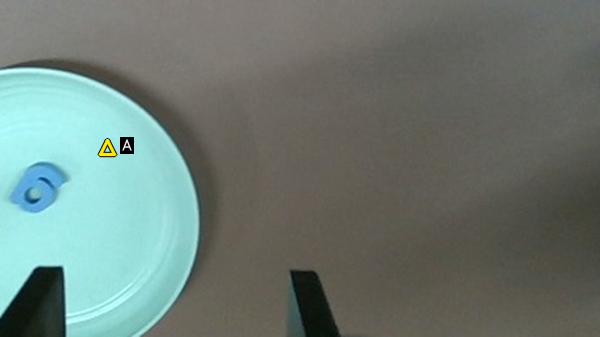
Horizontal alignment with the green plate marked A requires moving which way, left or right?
left

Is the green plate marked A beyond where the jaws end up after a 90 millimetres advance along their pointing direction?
yes

